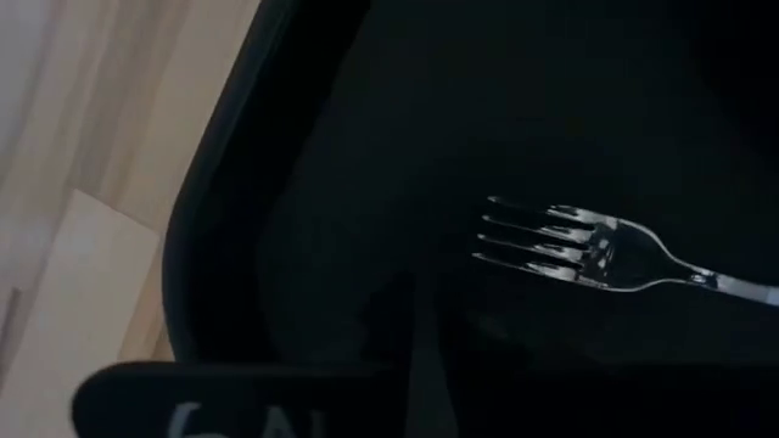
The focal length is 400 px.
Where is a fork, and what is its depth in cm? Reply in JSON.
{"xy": [604, 253], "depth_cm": 12.4}
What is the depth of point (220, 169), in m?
0.129
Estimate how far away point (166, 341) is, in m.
0.146
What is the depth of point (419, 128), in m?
0.131
